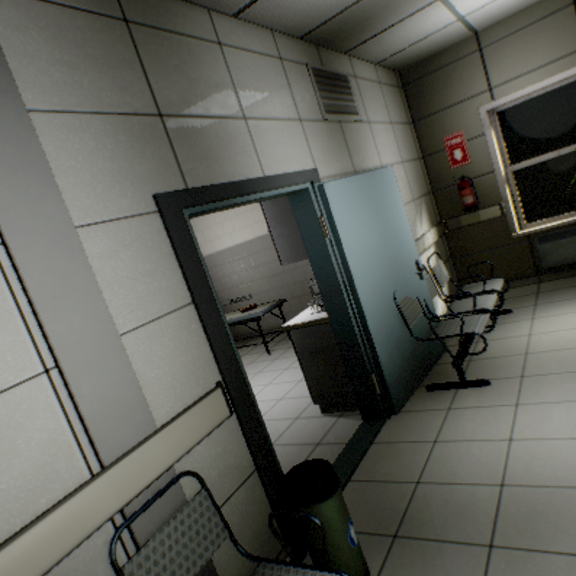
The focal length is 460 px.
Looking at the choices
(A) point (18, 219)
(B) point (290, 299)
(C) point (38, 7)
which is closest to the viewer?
(A) point (18, 219)

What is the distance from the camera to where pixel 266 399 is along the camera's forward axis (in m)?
5.46

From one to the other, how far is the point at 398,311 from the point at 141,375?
2860 mm

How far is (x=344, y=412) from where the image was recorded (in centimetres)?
440

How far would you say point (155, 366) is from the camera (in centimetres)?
208

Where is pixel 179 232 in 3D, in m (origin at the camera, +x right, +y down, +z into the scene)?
(-0.56, -0.28, 2.37)

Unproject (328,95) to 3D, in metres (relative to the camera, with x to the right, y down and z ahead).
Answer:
(0.36, -1.76, 4.42)

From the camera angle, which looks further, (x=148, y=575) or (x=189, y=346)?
(x=189, y=346)

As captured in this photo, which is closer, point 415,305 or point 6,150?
point 6,150

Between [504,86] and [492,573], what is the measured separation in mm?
5784

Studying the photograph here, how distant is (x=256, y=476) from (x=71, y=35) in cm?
234

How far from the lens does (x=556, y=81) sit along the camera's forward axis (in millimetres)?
5859

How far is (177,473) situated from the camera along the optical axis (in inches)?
80.5

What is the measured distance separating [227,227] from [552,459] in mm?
6848

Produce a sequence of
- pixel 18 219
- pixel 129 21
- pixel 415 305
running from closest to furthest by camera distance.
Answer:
pixel 18 219 < pixel 129 21 < pixel 415 305

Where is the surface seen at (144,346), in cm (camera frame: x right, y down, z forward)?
(-65, 27, 205)

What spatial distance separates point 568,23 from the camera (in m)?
5.69

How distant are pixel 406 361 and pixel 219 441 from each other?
244 cm

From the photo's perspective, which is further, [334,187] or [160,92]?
[334,187]

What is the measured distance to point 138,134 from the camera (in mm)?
2324

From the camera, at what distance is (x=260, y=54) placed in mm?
3539

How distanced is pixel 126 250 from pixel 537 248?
579 centimetres

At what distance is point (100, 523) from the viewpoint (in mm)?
1641
